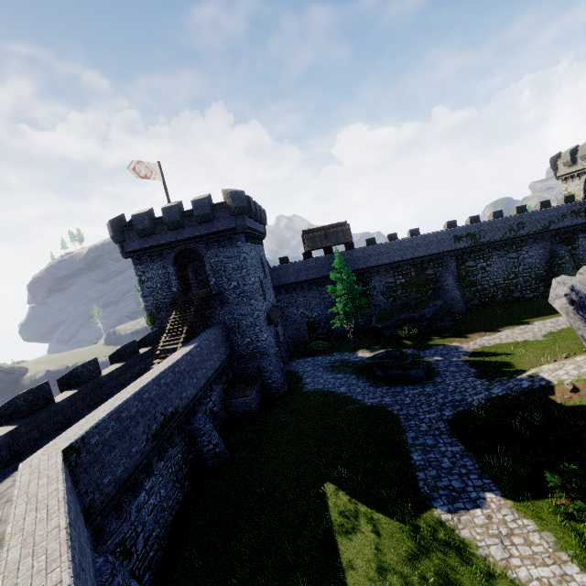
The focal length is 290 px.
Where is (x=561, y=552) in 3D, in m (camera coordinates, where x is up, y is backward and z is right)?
(-8.13, -9.18, 8.42)

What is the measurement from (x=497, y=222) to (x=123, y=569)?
142 ft

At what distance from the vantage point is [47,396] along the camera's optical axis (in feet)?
42.7

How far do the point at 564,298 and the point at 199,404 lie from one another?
23526 millimetres

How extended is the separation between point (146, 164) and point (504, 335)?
3394cm

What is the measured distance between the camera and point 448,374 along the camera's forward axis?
20.9 m

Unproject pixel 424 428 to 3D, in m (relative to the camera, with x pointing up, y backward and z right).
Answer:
(-7.49, -16.14, 7.24)

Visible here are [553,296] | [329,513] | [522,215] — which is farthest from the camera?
[522,215]

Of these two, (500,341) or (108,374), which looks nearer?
(108,374)

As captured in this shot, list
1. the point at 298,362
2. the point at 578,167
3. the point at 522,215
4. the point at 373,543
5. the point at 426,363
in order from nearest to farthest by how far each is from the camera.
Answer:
the point at 373,543, the point at 426,363, the point at 298,362, the point at 522,215, the point at 578,167

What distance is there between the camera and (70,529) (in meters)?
5.86

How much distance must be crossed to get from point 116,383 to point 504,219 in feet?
139

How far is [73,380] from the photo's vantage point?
1499 centimetres

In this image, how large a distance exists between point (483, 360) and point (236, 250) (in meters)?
21.3

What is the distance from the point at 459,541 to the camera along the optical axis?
10289 millimetres

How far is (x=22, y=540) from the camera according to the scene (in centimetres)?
555

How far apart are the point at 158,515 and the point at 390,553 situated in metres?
9.78

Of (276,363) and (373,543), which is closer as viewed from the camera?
(373,543)

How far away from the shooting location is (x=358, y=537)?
37.5 feet

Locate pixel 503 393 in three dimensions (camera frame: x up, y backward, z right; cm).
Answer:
(-545, -1591, 1141)

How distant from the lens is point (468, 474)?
12664 mm

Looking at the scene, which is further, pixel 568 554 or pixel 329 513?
pixel 329 513

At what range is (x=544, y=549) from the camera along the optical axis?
9.37 m
